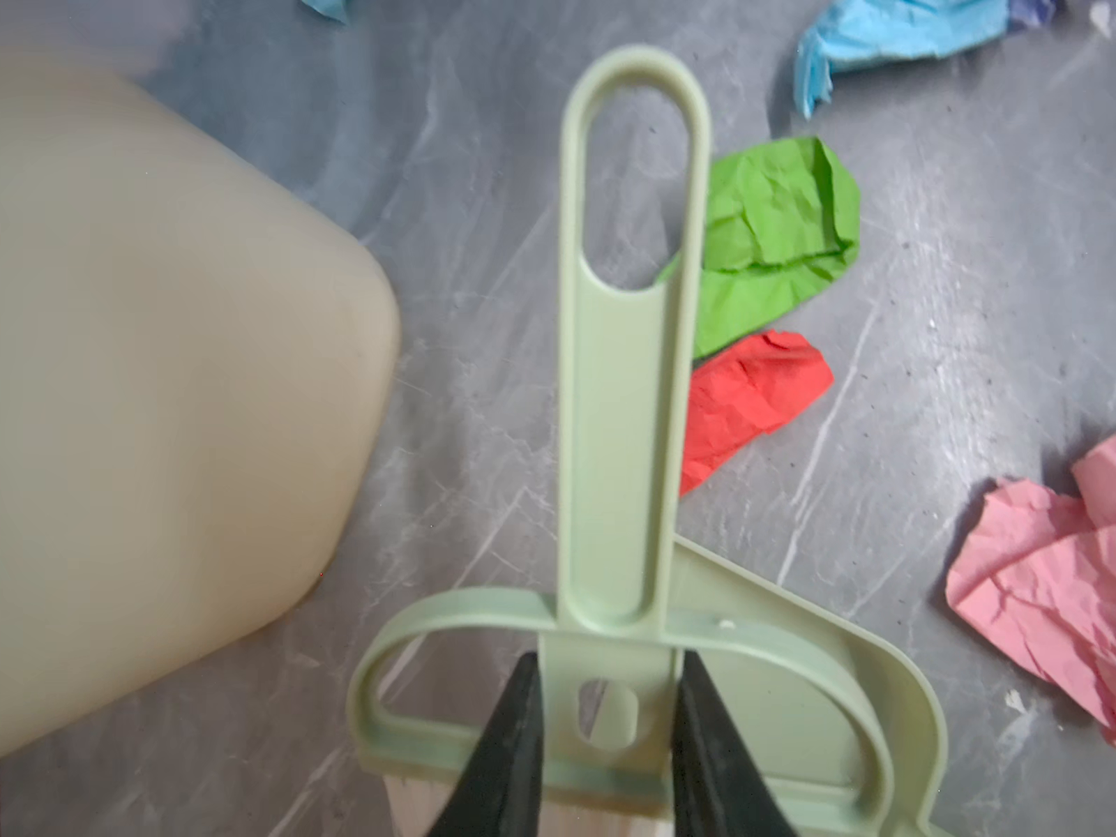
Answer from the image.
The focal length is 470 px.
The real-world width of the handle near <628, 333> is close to 1.8cm.
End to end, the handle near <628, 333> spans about 7.8cm.
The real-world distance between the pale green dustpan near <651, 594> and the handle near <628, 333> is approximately 4.1cm.
